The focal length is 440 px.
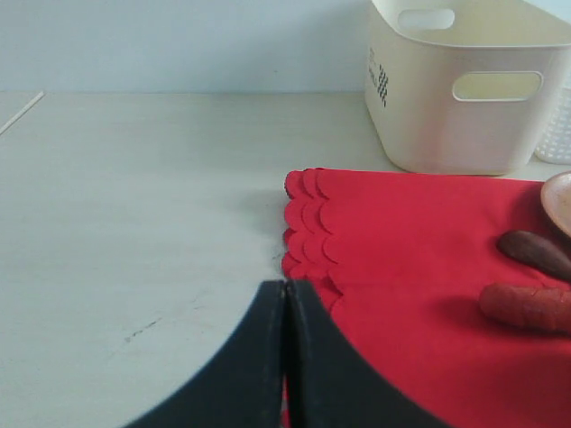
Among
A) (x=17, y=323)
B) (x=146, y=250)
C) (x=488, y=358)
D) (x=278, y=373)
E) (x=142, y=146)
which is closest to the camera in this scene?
(x=278, y=373)

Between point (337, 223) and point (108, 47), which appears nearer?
point (337, 223)

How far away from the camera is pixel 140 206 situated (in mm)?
439

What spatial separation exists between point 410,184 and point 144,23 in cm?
42.2

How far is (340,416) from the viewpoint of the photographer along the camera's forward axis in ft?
0.205

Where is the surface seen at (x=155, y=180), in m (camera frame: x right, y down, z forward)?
(-0.139, -0.036, 0.476)

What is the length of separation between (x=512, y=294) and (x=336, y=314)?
0.399ft

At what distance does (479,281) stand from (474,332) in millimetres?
52

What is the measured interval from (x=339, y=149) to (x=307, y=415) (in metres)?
0.480

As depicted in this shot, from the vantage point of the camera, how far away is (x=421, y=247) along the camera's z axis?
0.383 metres

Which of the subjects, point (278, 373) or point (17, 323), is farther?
point (17, 323)

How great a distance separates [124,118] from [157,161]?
13.1 cm

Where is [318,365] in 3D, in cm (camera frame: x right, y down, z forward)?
(0.6, 2.6, 7.8)

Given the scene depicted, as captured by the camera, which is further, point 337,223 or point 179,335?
point 337,223

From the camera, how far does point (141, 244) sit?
1.301ft

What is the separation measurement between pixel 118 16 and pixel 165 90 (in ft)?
0.375

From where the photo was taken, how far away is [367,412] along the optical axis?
6.4cm

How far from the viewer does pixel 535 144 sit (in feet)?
1.537

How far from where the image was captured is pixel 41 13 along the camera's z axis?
23.28 inches

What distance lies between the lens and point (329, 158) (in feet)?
1.680

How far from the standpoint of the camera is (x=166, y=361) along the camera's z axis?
30.5cm

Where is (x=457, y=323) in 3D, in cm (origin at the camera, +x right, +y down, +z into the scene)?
(12.2, 7.8, 32.1)

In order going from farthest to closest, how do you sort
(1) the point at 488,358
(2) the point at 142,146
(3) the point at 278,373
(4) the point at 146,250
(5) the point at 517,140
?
(2) the point at 142,146 → (5) the point at 517,140 → (4) the point at 146,250 → (1) the point at 488,358 → (3) the point at 278,373
